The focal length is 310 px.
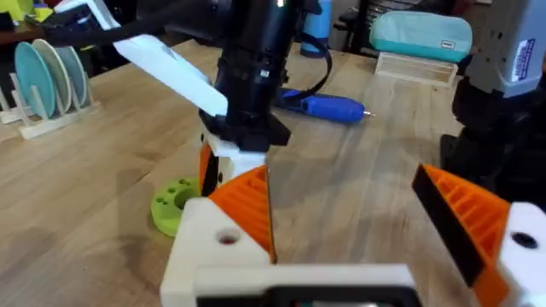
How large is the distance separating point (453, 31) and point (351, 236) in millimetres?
613

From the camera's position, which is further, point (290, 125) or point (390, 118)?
point (390, 118)

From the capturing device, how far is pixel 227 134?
0.842 ft

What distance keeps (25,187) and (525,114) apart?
0.608m

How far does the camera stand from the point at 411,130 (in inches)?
22.90

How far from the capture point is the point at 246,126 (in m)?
0.260

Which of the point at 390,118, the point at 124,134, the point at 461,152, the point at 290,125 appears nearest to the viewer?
the point at 461,152

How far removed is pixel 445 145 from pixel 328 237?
0.309 meters

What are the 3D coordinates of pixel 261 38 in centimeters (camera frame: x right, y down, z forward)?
(-0.7, -9.2, 24.4)

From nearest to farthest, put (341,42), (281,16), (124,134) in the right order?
(281,16)
(124,134)
(341,42)

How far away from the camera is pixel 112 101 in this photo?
0.583 metres

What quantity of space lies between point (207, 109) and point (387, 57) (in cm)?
66.3

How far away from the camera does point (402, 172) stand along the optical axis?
1.551ft

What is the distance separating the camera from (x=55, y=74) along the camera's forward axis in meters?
0.475

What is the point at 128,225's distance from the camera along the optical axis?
1.153 feet

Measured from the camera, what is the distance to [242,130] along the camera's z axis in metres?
0.256

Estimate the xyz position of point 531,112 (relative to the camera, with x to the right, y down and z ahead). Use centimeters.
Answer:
(29.9, -5.1, 35.7)

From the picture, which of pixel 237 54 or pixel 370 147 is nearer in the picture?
pixel 237 54

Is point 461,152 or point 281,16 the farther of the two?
point 461,152

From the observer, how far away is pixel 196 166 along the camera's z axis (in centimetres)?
44.5

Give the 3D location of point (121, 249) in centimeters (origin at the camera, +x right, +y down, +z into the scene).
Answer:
(-15.7, 9.7, 32.6)

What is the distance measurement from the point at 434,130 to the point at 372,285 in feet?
1.864

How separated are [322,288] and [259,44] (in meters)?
0.197
